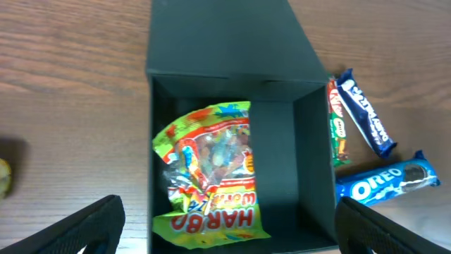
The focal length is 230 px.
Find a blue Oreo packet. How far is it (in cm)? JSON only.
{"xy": [373, 186], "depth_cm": 30.9}
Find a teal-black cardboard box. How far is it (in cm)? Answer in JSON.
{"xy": [232, 53], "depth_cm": 25.4}
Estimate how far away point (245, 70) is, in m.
0.243
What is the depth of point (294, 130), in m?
0.328
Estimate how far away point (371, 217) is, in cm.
7.3
